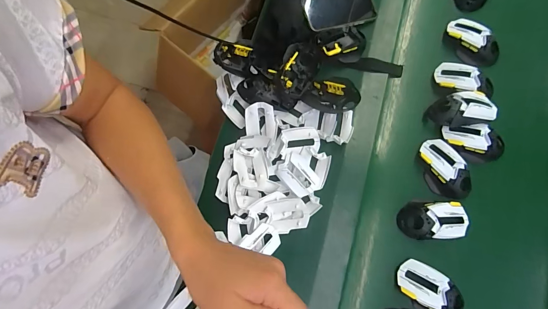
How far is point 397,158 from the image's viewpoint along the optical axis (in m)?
0.61

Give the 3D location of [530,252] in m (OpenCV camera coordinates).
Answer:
(0.585, 0.223, 0.717)

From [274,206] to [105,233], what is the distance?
316mm

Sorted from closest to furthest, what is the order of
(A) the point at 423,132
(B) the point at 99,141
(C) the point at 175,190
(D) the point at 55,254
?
(D) the point at 55,254
(C) the point at 175,190
(B) the point at 99,141
(A) the point at 423,132

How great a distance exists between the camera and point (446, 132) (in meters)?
0.60

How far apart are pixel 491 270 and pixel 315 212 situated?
20.33 inches

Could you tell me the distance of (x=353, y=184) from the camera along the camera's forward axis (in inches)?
23.60

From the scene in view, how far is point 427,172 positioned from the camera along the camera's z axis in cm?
59.7

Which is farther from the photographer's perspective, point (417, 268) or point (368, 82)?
point (368, 82)

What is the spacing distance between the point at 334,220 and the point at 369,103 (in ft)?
0.79

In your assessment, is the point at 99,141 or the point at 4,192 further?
the point at 99,141

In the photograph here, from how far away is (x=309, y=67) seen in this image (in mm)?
636

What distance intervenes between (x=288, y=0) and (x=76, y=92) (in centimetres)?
48.7

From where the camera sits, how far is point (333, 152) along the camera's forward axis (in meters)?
0.60

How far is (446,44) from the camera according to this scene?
2.175ft

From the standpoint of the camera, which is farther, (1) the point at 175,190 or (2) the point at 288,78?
(2) the point at 288,78

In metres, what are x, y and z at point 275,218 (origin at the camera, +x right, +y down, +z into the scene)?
(0.002, 0.116, 0.574)

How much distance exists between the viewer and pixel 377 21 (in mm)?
675

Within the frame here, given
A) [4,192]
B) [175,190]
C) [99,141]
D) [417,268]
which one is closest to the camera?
[4,192]

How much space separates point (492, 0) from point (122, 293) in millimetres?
952

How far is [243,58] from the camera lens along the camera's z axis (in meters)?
0.65

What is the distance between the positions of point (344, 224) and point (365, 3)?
0.47m

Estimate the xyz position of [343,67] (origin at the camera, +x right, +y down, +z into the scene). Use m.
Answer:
(0.144, -0.179, 0.650)
